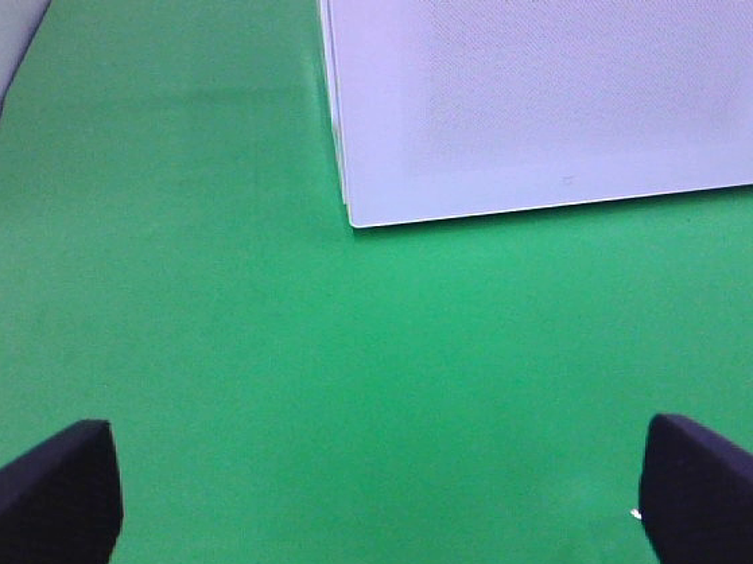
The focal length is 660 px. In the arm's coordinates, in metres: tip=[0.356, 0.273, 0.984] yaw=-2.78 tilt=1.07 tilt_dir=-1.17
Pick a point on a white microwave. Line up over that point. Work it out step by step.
White microwave: at (575, 108)
Where the gripper would land: below the image
Gap right in the image ≈ 0.138 m
Gap up in the image ≈ 0.378 m
Image right, in the arm's axes = (cos(yaw), sin(yaw)) = (cos(-2.78), sin(-2.78)) = (-0.935, -0.354)
Image up, in the arm's axes = (-sin(yaw), cos(yaw)) = (0.354, -0.935)
Move = gap right · image right + gap up · image up = 0.138 · (-0.935, -0.354) + 0.378 · (0.354, -0.935) = (0.005, -0.402) m
Target = tip + move = (0.356, 0.273) + (0.005, -0.402) = (0.361, -0.129) m
Length of the move = √(0.005² + (-0.402)²) = 0.402 m
Lined up to begin with (within 0.02 m)? 0.402 ≥ 0.02, so no
